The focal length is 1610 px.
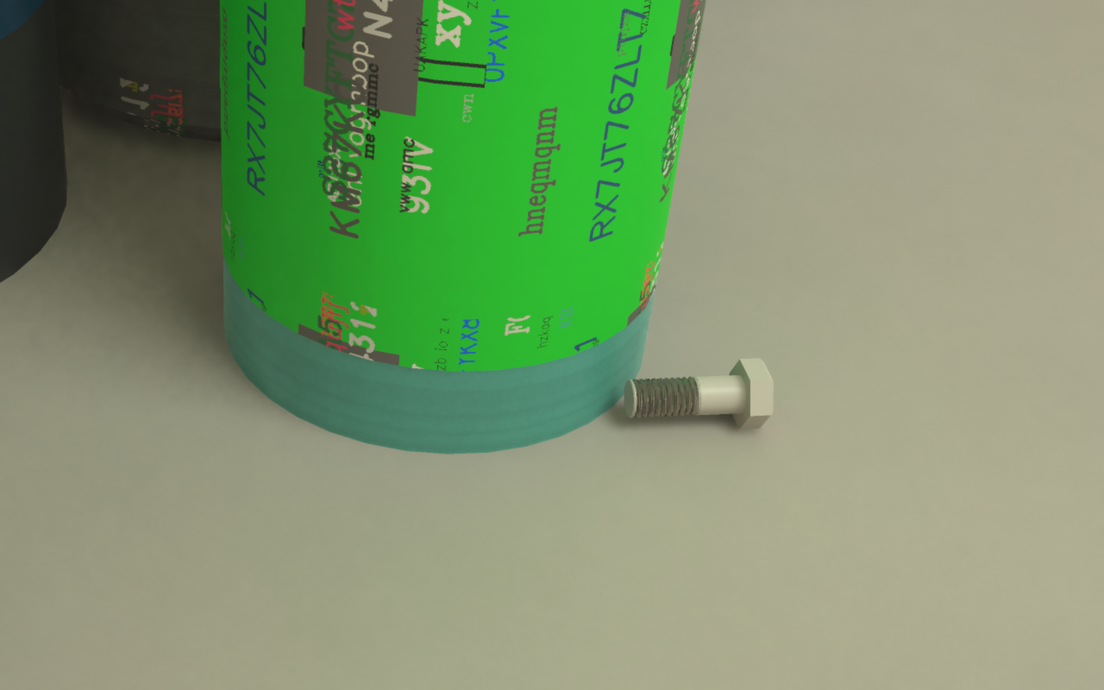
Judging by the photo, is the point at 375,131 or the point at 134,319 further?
the point at 134,319

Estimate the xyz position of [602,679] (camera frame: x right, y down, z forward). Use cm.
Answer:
(0.6, 4.2, 20.1)

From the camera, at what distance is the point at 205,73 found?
0.938ft

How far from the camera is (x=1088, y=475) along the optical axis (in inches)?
9.67

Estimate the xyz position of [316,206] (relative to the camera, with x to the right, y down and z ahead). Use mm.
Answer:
(-31, -18, 214)

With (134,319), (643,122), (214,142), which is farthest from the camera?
(214,142)

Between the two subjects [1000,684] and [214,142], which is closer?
[1000,684]

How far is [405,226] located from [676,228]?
0.092m

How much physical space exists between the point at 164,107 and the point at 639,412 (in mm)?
111

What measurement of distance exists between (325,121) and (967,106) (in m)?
0.187

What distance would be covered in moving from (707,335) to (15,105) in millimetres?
115

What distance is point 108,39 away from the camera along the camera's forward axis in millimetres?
286

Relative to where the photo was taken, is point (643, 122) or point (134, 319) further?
point (134, 319)

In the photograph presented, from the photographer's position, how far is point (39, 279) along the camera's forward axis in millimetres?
258

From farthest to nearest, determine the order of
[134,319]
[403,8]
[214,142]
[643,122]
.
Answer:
1. [214,142]
2. [134,319]
3. [643,122]
4. [403,8]

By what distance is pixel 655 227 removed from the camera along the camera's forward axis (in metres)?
0.233

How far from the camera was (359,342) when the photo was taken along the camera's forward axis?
22.3cm

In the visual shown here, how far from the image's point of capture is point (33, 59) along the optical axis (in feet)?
0.814

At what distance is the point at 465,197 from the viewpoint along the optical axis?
208mm

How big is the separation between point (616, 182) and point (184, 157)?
10.9 centimetres

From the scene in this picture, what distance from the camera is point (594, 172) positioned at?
213 mm

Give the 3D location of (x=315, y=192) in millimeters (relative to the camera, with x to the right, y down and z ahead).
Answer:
(-31, -20, 213)
